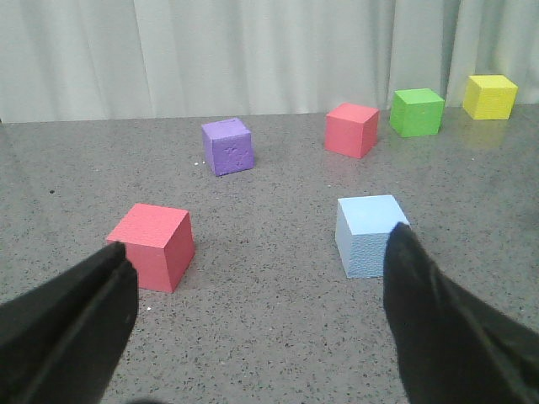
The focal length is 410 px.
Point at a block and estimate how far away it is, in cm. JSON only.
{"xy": [156, 235], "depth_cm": 39.6}
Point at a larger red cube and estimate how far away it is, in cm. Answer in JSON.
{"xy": [350, 124], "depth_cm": 60.6}
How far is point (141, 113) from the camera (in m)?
0.78
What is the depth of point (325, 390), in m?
0.33
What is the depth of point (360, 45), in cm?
72.0
